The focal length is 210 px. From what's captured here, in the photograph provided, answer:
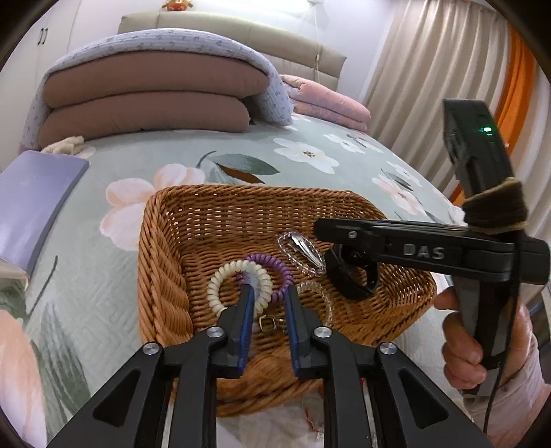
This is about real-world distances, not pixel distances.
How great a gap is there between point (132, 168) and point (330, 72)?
6.141 ft

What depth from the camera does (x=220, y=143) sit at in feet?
1.46

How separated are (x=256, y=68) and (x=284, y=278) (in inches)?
22.33

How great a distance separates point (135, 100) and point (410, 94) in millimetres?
2008

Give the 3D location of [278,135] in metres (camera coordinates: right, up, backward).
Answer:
(0.021, 0.308, -0.601)

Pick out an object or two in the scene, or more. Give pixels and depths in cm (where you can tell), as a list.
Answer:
- purple book (38, 193)
- purple coil tie (272, 262)
- lavender blanket (151, 89): 35.4 cm
- cream coil hair tie (220, 279)
- clear bead bracelet (315, 267)
- wicker basket (165, 262): 14.6 cm

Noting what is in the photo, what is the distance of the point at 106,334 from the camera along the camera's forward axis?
12.4 cm

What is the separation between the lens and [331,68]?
4.514 feet

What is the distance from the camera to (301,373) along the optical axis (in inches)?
2.64

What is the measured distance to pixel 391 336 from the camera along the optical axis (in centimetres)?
12.9

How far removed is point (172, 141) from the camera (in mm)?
401

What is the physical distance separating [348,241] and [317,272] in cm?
8.1

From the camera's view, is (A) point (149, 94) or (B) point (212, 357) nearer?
(B) point (212, 357)

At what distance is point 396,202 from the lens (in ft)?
1.60

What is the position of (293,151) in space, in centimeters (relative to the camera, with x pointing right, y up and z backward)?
(5.7, 21.8, -51.7)

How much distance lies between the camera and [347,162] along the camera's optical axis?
1.962ft

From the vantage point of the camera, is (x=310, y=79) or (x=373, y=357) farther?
(x=310, y=79)

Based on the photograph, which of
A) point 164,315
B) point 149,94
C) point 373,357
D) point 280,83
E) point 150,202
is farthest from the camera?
point 280,83
